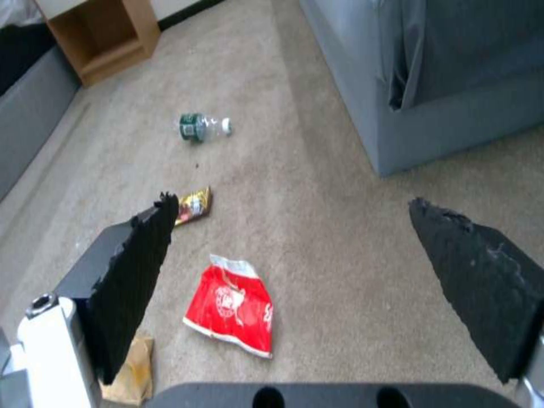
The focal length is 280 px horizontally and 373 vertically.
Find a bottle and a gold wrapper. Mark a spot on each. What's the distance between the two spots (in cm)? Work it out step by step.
Bottle: pixel (197, 126), depth: about 79.2 cm
Gold wrapper: pixel (195, 204), depth: about 66.1 cm
Offset across the image: about 17.2 cm
Depth offset = 79.2 - 66.1 = 13.1 cm
Straight-line distance = sqrt(offset across the image^2 + depth offset^2) = sqrt(17.2^2 + 13.1^2) = 21.6 cm
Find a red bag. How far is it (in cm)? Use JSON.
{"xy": [231, 309], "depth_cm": 44.1}
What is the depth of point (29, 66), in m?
1.306
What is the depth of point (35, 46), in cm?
136.5
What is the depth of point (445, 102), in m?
0.445
